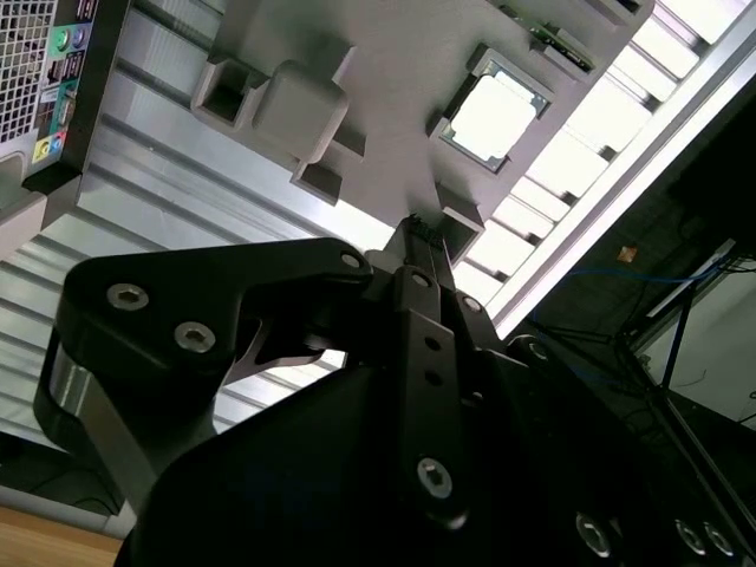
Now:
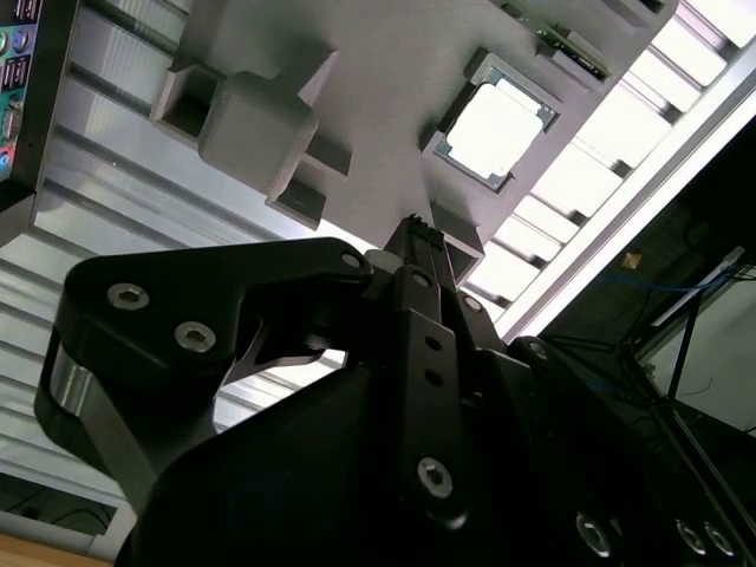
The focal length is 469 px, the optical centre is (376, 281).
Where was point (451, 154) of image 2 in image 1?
[455, 138]
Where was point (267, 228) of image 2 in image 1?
[288, 207]
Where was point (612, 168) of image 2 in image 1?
[599, 153]
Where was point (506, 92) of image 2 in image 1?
[503, 83]
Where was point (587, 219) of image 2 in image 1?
[577, 199]
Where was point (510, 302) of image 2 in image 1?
[508, 277]
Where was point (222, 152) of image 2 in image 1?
[273, 126]
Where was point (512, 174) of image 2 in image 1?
[508, 156]
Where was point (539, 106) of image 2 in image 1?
[532, 96]
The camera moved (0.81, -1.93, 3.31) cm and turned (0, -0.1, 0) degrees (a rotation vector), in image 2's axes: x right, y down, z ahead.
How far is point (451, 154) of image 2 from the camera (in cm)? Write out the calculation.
Same point in image 1: (455, 138)
Lens distortion: small
Without the rotation = (455, 138) rotated by (0, 0.1, 0) degrees = (456, 138)
Disparity in y = 138 − 154 = -16 px
Pixels from centre = 138 − 281 = -143 px
Depth = (focal length × move down − pixels from centre × move ahead) ÷ disparity = (469 × (-1.93) − (-143) × 3.31) ÷ (-16) = (-905.17 − (-473.33)) ÷ (-16) = -431.84 ÷ (-16) = 27.0 cm
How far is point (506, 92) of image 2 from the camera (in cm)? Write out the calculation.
Same point in image 1: (503, 83)
Lens distortion: small
Without the rotation = (503, 83) rotated by (0, 0.1, 0) degrees = (504, 83)
Disparity in y = 83 − 92 = -9 px, too small to triangulate
Depth ≈ 25.0 cm
